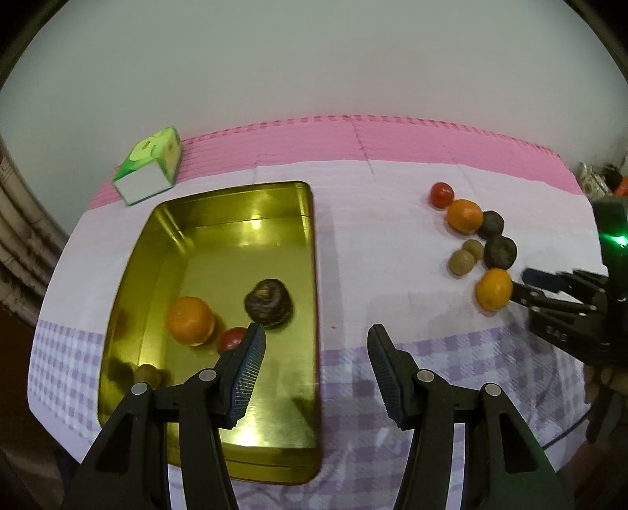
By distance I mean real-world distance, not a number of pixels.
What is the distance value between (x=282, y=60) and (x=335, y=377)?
0.455 metres

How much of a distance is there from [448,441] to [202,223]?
0.282m

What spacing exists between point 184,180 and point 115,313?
0.248 m

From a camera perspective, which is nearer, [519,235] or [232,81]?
[519,235]

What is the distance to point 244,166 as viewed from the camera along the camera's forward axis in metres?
0.323

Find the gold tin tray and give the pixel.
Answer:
(310,274)

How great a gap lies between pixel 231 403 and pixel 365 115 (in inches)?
18.80

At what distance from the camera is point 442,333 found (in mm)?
178

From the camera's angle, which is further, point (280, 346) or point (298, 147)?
point (298, 147)

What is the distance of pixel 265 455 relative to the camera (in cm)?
13.5

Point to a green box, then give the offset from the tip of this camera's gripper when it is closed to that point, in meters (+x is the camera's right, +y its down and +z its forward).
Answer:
(151,164), offset (-0.239, -0.182, 0.141)

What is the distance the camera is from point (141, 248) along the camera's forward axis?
0.197 metres

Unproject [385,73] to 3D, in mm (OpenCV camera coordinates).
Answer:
(124, -338, 313)

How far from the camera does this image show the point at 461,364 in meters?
0.161

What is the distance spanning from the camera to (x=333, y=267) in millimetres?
221

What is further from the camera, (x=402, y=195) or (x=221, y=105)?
(x=221, y=105)

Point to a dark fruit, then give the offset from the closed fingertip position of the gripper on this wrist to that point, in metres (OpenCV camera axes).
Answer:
(269, 303), offset (-0.034, -0.006, 0.048)

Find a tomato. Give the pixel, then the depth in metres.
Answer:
(232,339), 0.162 metres

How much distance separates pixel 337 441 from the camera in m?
0.140

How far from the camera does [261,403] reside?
0.520 feet

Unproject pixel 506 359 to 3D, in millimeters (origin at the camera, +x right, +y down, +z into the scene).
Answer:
(172, 85, 155)
